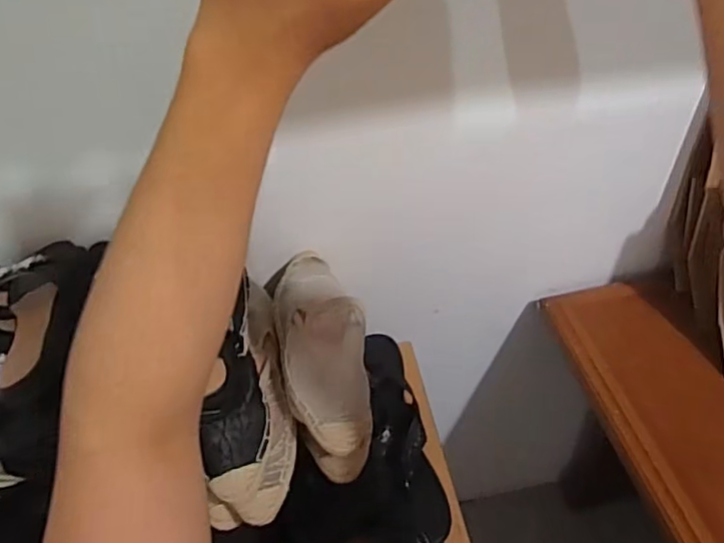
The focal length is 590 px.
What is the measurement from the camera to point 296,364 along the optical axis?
2.095 ft

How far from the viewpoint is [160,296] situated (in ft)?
0.901

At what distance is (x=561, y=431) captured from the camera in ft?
4.624

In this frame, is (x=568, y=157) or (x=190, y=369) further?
(x=568, y=157)

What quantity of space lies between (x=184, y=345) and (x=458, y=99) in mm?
531

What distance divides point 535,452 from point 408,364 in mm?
711

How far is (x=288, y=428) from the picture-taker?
2.117ft

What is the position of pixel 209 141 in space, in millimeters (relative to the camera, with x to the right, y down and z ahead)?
(-67, -57, 262)

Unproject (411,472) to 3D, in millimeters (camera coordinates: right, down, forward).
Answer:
(60, 243, 719)

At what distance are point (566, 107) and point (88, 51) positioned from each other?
575 mm

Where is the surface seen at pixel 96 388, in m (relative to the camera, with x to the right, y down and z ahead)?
(-0.127, 0.056, 0.283)

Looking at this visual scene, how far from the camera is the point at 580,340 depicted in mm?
889

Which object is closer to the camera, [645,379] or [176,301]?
[176,301]

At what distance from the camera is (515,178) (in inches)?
33.29

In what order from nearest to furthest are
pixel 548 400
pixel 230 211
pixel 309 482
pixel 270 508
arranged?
pixel 230 211
pixel 270 508
pixel 309 482
pixel 548 400

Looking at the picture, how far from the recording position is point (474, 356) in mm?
1024

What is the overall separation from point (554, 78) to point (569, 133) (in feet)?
0.331

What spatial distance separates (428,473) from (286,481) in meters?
0.199

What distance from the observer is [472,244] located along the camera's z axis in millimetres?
926

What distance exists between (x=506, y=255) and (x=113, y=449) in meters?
0.753

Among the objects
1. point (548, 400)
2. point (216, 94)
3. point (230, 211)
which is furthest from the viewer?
point (548, 400)

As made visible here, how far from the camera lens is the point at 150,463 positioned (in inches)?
10.99

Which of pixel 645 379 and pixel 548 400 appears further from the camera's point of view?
pixel 548 400
